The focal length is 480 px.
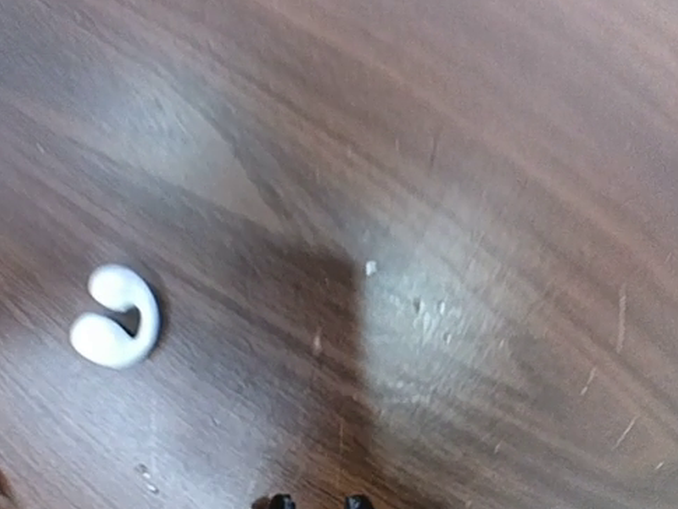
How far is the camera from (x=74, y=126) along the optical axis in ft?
0.449

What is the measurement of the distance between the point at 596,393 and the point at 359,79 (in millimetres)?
116

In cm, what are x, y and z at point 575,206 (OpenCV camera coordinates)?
(7.0, -1.4, 12.8)

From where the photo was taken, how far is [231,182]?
0.434ft

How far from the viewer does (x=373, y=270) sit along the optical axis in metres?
0.128

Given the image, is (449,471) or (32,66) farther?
(32,66)

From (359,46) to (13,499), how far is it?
0.192 m

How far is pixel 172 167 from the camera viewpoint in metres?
0.134

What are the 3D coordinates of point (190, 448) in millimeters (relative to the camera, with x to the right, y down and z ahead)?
(-42, 56, 124)

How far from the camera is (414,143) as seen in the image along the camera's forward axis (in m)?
0.132

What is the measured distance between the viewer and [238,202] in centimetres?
13.2

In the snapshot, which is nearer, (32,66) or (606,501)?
(606,501)

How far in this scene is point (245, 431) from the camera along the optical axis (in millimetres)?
124

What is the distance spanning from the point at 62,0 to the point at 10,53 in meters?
0.029

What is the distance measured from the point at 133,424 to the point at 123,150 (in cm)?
8.4

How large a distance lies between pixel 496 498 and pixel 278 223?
0.101m

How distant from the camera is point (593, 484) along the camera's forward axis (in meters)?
0.118

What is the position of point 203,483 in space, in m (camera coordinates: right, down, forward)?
(-0.039, 0.066, 0.122)

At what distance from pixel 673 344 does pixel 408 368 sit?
0.087 metres

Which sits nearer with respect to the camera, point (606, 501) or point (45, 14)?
point (606, 501)

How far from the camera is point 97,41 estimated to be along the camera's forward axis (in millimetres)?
141
